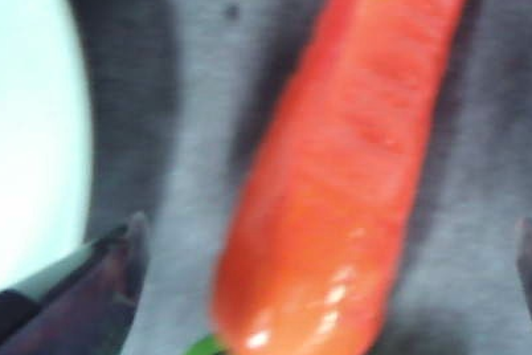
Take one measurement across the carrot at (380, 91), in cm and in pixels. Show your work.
Physical span ≈ 3.1 cm
Edge pixels: (296, 68), (434, 106)
Apparent span = √((434 - 296)² + (106 - 68)²) = 143 px
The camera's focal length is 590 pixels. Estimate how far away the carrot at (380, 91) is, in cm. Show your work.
Distance = focal length · physical span / apparent span = 590 · 3.1 / 143 = 12.8 cm
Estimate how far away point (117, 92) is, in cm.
16.0
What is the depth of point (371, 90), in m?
0.124
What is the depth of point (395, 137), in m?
0.125
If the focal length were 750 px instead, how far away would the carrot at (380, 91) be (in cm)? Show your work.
Distance = focal length · physical span / apparent span = 750 · 3.1 / 143 = 16.3 cm
